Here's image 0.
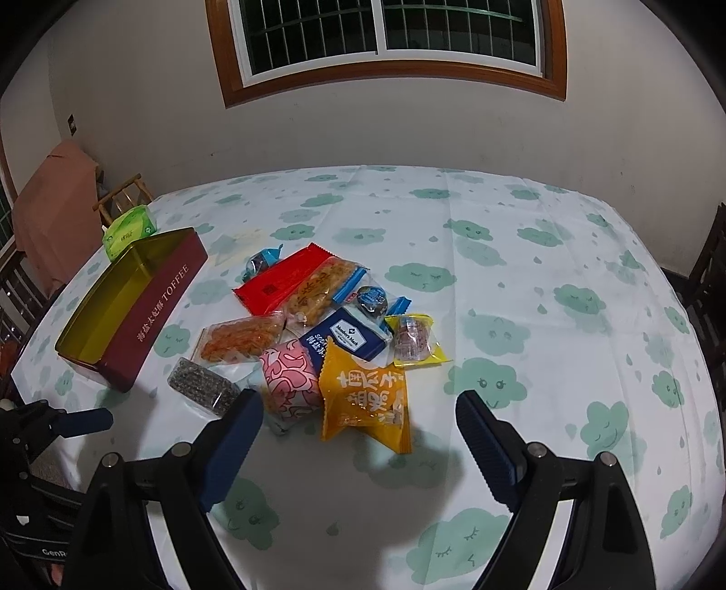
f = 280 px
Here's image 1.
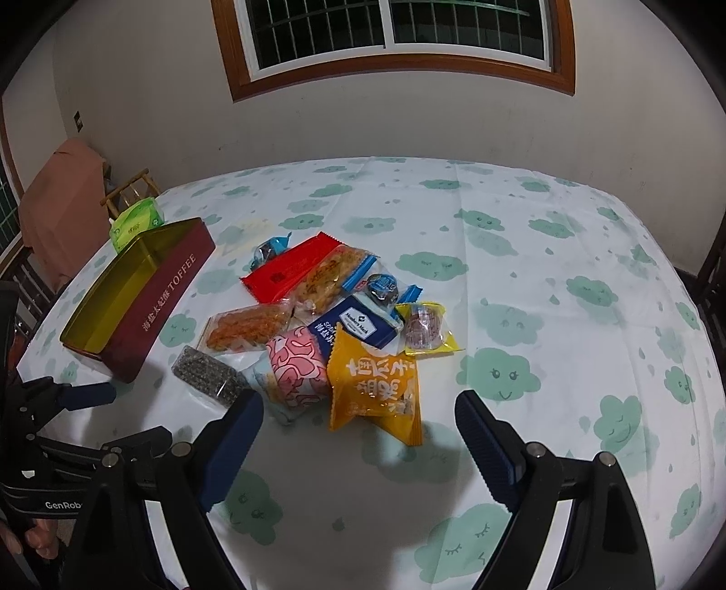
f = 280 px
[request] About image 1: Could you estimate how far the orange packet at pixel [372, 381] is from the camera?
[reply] 16.1 cm
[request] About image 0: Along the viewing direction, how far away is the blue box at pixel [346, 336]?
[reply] 21.6 cm
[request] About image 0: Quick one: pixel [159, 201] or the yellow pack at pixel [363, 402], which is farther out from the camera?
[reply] pixel [159, 201]
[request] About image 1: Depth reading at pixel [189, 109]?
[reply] 102.4 cm
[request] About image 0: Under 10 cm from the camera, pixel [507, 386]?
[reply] no
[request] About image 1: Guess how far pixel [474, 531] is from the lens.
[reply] 11.5 cm
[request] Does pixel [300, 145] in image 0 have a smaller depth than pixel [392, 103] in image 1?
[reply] no
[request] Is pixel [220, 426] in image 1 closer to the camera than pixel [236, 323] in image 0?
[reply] yes
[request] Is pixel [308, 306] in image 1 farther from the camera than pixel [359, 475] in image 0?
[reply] yes
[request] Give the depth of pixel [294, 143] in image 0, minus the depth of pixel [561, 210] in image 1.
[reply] 77.4 cm
